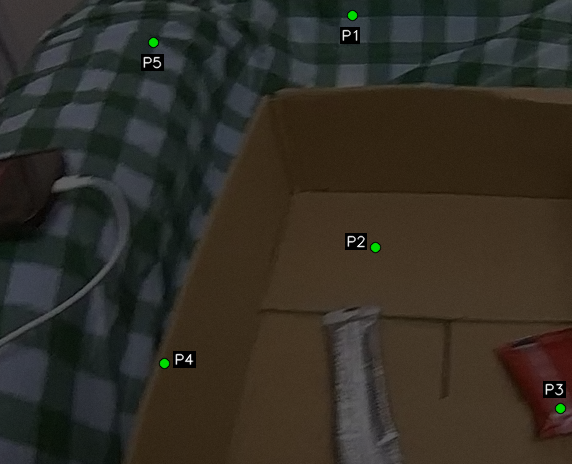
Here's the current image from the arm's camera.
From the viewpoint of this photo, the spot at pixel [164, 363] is 32cm away.
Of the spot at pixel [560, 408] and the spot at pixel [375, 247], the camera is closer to the spot at pixel [560, 408].
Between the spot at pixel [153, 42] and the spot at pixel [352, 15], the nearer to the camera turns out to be the spot at pixel [153, 42].
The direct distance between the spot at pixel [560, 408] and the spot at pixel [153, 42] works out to 48cm.
